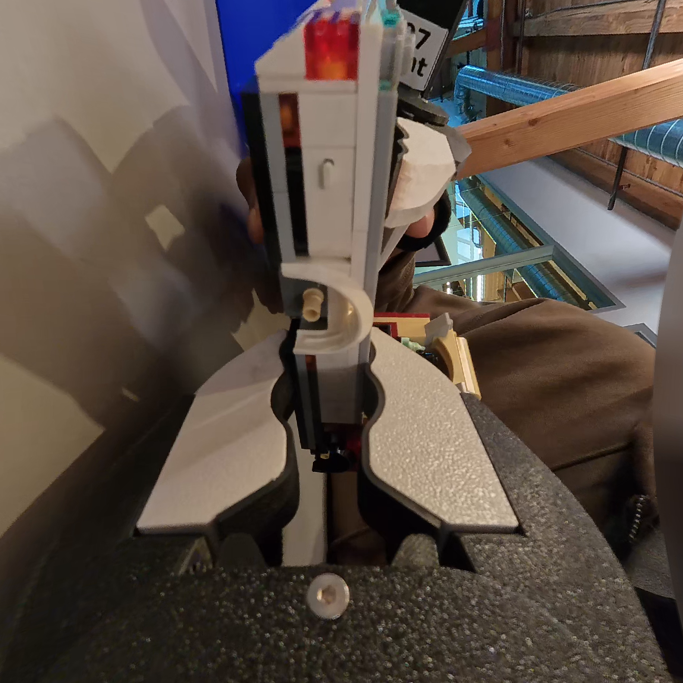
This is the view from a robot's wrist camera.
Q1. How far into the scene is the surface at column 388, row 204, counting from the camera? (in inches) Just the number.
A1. 4.4

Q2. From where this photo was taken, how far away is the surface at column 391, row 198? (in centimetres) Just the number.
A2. 11.4

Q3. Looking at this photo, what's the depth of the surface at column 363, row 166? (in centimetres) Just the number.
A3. 7.3

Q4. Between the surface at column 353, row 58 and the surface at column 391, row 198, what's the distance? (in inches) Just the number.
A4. 2.1

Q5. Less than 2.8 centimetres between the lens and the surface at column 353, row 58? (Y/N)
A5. N

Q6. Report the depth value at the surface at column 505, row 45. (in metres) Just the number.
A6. 5.048

